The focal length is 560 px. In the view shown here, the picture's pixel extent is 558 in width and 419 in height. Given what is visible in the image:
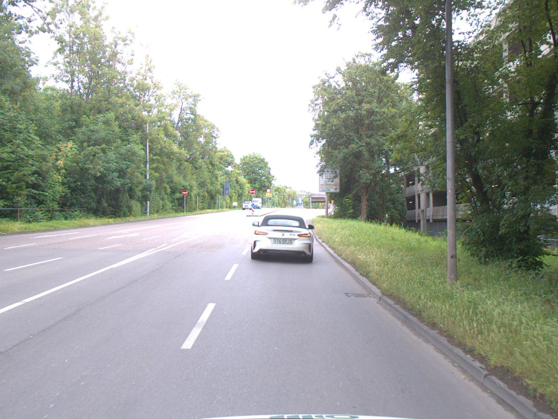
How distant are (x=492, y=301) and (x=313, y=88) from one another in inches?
1583

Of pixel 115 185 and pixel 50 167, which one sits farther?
pixel 115 185

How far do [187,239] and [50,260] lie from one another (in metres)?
9.65

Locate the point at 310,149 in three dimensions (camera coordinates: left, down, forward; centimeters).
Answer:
(-268, -478, 4731)

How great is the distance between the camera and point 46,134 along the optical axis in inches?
1443

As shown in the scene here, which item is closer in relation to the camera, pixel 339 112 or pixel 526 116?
pixel 526 116

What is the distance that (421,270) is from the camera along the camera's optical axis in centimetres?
1215

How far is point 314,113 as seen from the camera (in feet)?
177

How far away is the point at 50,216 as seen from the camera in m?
33.8

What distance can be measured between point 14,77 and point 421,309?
18899mm

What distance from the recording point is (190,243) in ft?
73.8

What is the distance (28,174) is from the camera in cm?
3025

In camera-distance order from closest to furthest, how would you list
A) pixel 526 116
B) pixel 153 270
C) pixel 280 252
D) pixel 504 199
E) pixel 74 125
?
pixel 153 270
pixel 504 199
pixel 280 252
pixel 526 116
pixel 74 125

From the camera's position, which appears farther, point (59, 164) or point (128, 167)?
point (128, 167)

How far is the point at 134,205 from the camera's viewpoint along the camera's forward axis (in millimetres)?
46905

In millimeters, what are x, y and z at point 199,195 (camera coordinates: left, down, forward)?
(11052, -1835, 78637)

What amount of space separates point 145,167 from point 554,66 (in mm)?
43550

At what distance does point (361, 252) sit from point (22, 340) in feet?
41.0

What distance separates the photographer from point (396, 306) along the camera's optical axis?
9.09m

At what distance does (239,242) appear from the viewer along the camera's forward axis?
951 inches

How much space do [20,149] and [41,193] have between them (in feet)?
12.0

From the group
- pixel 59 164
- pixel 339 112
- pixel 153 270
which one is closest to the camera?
pixel 153 270

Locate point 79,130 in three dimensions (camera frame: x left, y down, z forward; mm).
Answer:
(16193, -6148, 45821)
